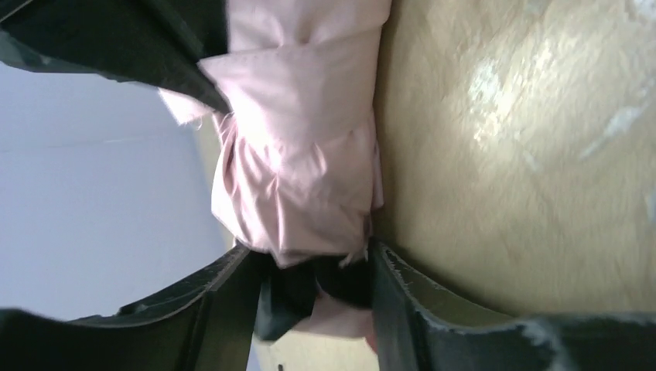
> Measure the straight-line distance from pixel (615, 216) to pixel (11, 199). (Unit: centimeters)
Approx. 95.0 centimeters
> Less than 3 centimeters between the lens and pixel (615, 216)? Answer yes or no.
No
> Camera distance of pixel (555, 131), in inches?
Approx. 3.0 inches
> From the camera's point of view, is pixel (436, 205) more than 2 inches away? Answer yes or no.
Yes
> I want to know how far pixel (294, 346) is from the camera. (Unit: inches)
Approx. 14.2 inches
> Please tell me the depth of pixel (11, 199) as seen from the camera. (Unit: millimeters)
Approx. 684 millimeters
